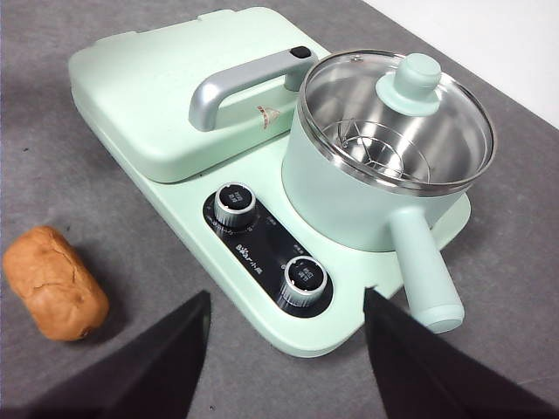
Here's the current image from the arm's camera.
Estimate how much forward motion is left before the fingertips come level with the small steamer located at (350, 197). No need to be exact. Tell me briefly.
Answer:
169 mm forward.
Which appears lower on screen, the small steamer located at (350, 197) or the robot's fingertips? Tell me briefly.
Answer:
The robot's fingertips are lower in the photo.
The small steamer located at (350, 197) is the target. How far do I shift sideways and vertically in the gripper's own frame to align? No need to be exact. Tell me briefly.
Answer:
Move 47 mm right and 26 mm down.
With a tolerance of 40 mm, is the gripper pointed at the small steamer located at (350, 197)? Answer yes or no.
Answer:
No
